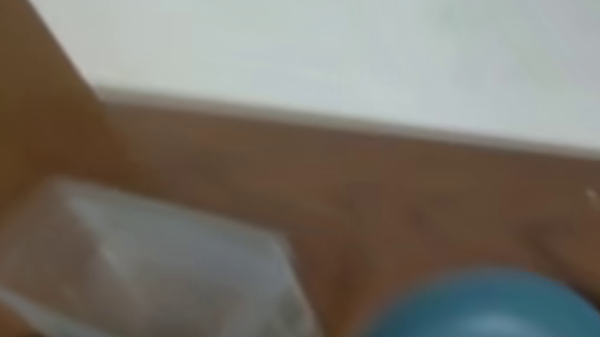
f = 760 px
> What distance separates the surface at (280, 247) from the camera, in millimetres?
588 mm
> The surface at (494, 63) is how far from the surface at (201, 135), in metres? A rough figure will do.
0.39 m
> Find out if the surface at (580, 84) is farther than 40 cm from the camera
Yes
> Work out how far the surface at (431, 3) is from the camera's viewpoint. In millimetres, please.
650 mm
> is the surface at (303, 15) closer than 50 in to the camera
Yes
